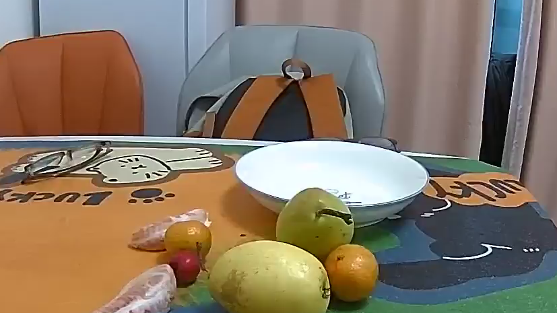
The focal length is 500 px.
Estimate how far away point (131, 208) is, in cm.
50.8
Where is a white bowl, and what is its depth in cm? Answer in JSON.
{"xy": [376, 182], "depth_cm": 57.4}
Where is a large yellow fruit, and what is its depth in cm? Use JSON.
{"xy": [271, 285], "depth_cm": 30.3}
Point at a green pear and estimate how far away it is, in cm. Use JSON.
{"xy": [316, 221], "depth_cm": 36.4}
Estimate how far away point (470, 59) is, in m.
1.666
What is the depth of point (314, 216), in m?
0.364
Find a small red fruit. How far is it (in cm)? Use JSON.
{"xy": [184, 264], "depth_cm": 37.5}
